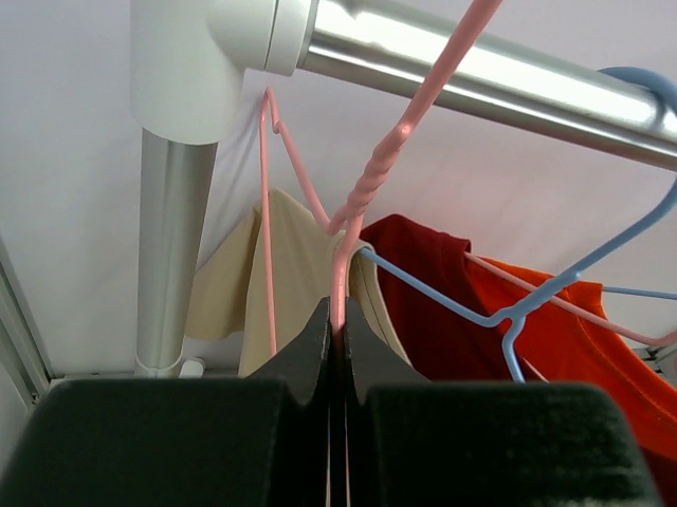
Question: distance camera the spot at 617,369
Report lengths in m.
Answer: 0.29 meters

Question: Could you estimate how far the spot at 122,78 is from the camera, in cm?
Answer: 28 centimeters

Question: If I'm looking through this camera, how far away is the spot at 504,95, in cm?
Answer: 11 centimeters

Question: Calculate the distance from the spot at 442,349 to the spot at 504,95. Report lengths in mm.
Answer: 240 millimeters

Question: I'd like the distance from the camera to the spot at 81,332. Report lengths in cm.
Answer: 48 centimeters

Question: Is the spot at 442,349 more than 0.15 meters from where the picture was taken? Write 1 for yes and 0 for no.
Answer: 1

